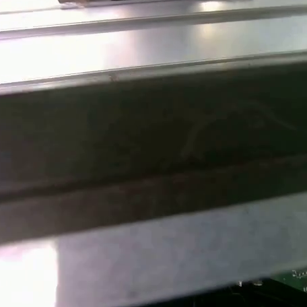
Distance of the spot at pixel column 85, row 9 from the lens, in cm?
About 21.1cm.
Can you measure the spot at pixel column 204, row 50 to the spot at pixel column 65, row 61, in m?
About 0.109m apart.
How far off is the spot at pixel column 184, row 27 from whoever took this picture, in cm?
21.4cm, roughly.
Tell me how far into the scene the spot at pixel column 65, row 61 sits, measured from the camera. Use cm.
It's roughly 20.7cm from the lens.
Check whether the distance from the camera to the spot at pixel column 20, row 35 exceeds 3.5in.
yes
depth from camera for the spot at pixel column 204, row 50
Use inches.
Maybe 8.4in.
